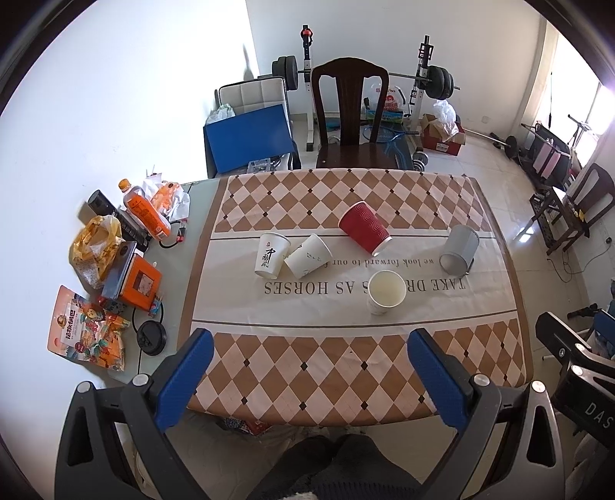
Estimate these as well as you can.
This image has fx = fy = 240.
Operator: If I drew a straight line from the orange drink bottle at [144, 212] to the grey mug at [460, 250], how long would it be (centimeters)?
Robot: 82.0cm
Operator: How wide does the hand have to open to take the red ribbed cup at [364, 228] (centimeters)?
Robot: 8.0cm
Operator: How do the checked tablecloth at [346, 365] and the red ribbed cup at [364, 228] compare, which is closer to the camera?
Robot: the checked tablecloth
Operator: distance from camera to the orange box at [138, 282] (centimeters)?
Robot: 49.0cm
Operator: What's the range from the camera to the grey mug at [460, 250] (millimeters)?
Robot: 469mm
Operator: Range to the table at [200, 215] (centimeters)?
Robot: 68.2cm
